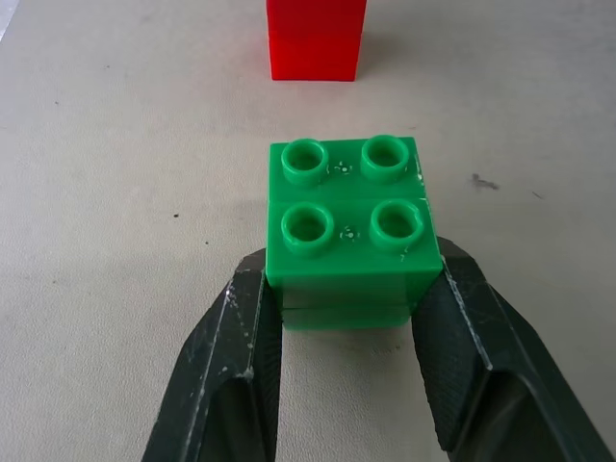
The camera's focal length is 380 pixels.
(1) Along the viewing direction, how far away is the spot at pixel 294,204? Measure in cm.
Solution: 8.0 centimeters
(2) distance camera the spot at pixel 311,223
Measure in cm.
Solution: 7.7 centimeters
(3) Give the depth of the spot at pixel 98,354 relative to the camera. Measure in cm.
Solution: 10.1 centimeters
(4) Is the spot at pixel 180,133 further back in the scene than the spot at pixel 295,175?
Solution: Yep
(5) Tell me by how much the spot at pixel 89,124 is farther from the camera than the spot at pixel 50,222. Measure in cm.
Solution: 2.1 centimeters
